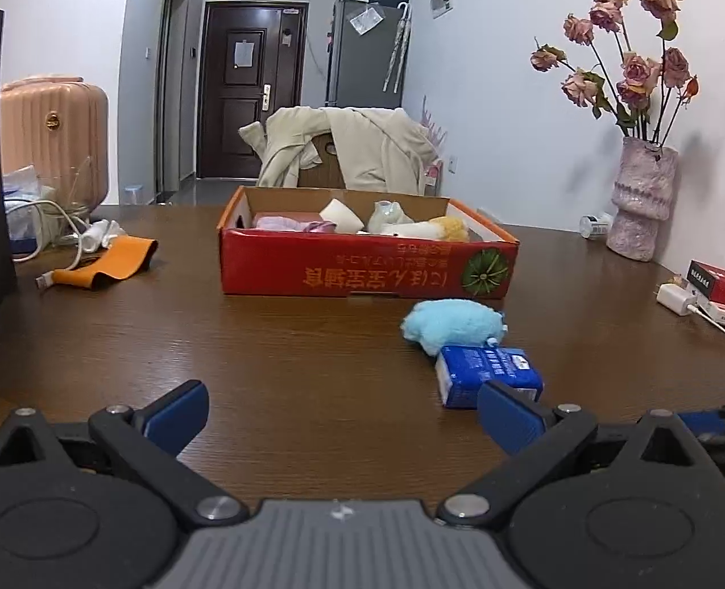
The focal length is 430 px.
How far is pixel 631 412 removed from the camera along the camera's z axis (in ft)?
0.987

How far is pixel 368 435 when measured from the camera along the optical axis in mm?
267

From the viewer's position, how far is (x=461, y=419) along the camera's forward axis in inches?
11.32

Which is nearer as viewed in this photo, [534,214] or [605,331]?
[605,331]

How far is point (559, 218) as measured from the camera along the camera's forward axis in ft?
3.742

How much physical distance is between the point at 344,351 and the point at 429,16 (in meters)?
2.613

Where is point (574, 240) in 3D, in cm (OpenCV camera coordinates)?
(43.7, -10.8, 79.6)

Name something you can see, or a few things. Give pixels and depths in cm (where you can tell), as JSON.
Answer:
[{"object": "red box", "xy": [369, 264], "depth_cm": 43.2}, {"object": "blue pack", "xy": [489, 372]}]

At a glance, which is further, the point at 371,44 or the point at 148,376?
the point at 371,44

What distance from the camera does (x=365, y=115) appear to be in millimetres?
1220

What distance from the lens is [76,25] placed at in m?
1.900

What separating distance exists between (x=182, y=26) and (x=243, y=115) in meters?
1.305

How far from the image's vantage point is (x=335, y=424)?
0.274 metres

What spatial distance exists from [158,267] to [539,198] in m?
1.158

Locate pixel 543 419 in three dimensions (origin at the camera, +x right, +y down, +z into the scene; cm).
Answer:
(4.7, 3.2, 10.0)

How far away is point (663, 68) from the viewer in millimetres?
521

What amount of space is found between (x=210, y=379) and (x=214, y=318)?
9.1cm

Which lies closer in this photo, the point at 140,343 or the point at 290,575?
the point at 290,575
